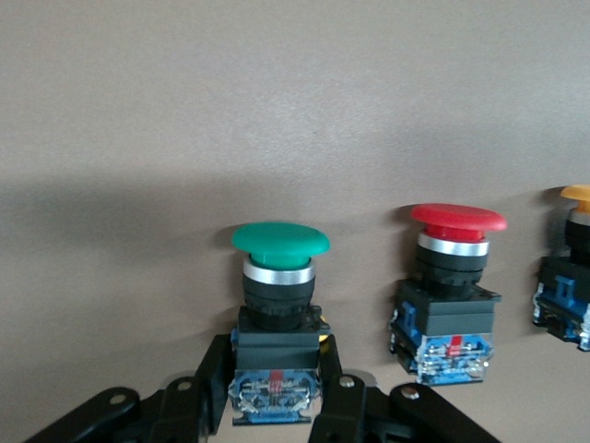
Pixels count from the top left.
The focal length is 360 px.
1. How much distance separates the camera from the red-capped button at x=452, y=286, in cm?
14.9 centimeters.
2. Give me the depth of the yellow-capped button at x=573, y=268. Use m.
0.170 meters.
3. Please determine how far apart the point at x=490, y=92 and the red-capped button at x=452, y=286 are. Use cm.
9.4 centimeters.
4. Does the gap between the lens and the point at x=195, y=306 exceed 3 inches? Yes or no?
Yes.
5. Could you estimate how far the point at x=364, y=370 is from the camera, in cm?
17.7 centimeters.
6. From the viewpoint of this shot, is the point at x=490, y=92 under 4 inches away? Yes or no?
No.
